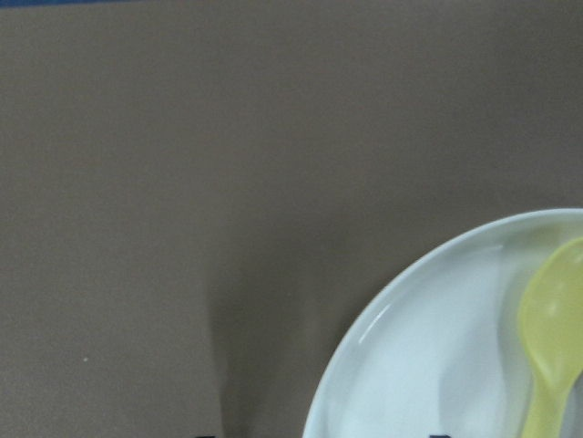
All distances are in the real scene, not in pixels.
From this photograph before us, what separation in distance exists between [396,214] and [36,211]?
0.422ft

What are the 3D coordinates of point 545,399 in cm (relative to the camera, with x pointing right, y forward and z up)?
(9.9, 16.4, -7.0)

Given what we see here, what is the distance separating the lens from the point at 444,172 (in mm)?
161

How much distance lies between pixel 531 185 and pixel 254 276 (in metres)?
0.114

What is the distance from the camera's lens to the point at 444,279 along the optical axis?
0.518ft

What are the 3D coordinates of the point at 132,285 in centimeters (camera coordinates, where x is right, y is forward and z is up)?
(-5.7, 15.2, -2.3)

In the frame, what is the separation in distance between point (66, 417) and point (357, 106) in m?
0.155

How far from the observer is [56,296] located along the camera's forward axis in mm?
149

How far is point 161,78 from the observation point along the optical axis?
14.7 cm

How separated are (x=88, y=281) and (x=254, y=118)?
8.3 cm

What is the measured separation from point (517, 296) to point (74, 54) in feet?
0.601

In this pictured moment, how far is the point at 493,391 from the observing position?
6.48 inches

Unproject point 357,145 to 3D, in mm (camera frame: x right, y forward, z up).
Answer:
(24, 157, 28)

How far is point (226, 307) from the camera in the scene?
156 mm

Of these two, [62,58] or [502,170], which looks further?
[502,170]

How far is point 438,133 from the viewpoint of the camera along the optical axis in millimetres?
160

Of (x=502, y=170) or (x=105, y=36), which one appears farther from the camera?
(x=502, y=170)

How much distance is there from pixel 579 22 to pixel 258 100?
0.129 metres

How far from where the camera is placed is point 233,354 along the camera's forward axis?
158mm

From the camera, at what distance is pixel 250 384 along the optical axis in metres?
0.160
